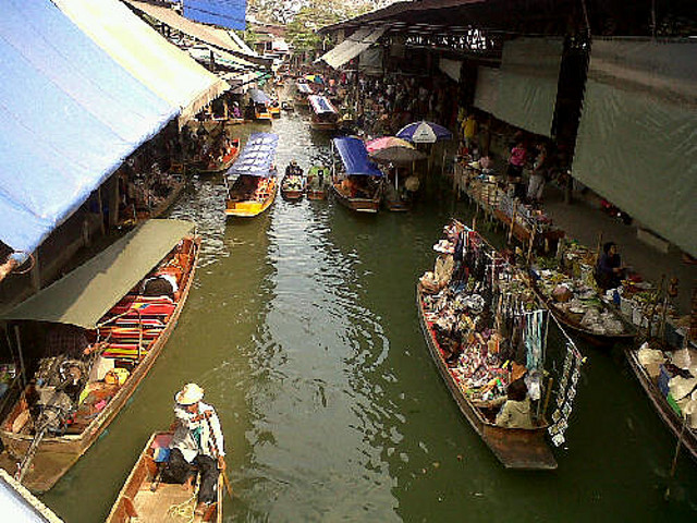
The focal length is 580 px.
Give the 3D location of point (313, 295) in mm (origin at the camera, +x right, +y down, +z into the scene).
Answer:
(-851, 825, 13898)

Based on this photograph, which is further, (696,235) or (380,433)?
(380,433)

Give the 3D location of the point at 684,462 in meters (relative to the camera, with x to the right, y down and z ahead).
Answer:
(5.06, 3.02, 8.70)

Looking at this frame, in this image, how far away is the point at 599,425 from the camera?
9.55m

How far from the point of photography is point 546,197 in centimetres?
1830

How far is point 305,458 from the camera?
867cm

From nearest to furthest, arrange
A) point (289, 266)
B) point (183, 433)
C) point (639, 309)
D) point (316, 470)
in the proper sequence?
point (183, 433), point (316, 470), point (639, 309), point (289, 266)

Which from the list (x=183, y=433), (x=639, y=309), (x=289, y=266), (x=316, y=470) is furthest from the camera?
(x=289, y=266)

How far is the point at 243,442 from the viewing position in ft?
29.3

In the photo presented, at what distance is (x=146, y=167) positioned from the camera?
20812 mm

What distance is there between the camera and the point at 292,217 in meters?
19.2

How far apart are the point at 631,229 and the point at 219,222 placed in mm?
11998

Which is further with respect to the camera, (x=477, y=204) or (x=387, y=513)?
(x=477, y=204)

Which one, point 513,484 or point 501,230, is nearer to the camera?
point 513,484

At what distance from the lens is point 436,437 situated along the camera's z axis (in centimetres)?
916

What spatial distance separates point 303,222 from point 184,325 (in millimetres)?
7411

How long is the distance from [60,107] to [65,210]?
2.65 m

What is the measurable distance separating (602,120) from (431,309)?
4.77m

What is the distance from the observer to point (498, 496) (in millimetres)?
8070

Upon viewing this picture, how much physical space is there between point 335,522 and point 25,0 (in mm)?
9877

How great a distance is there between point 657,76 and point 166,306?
936 centimetres

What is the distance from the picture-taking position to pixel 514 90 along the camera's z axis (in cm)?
1593

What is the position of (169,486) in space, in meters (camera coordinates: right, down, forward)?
(-2.27, 2.85, 7.32)
